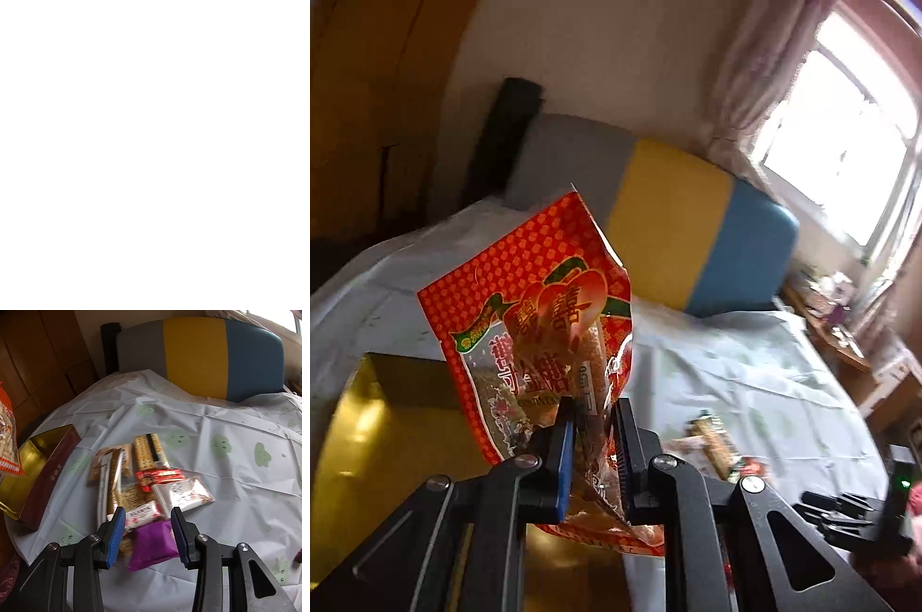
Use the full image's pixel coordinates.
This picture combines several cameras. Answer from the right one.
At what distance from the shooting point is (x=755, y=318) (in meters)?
1.01

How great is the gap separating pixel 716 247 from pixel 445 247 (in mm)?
854

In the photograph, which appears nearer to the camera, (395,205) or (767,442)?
(767,442)

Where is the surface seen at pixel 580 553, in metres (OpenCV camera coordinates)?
(-0.029, 0.235, 0.200)

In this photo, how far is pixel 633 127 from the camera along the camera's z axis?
3.351 feet

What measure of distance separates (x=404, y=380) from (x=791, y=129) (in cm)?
166.0

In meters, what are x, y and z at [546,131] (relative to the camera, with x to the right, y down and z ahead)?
(-0.222, -0.602, 0.841)

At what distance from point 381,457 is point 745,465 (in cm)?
45.0

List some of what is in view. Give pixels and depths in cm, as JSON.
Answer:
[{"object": "red snack bag", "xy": [544, 339], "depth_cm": 10.9}]

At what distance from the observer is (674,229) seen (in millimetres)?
959

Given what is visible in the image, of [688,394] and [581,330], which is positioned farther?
[688,394]

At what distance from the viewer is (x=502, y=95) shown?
32.00 inches

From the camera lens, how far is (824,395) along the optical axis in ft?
2.12

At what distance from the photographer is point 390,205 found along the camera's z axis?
835 mm

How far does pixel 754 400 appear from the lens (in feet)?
1.63

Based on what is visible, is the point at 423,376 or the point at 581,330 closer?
the point at 581,330

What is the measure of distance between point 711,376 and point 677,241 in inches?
23.31

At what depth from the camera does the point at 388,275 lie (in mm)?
403
